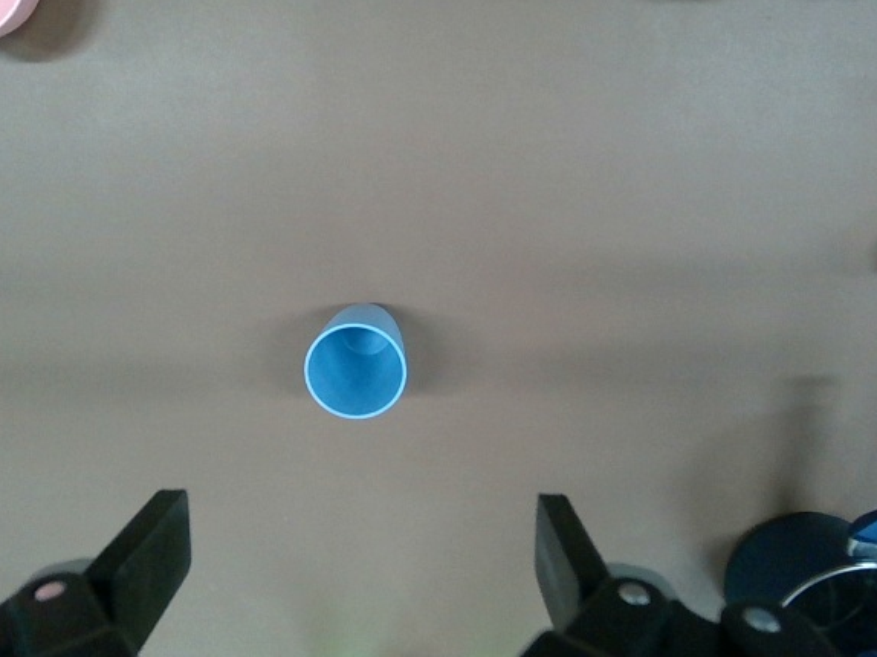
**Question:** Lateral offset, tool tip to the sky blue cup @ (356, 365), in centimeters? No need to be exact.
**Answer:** left 3

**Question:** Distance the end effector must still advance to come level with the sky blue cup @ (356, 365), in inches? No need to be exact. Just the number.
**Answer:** 14

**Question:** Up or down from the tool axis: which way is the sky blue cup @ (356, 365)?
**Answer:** down

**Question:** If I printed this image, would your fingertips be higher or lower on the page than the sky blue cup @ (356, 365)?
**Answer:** lower

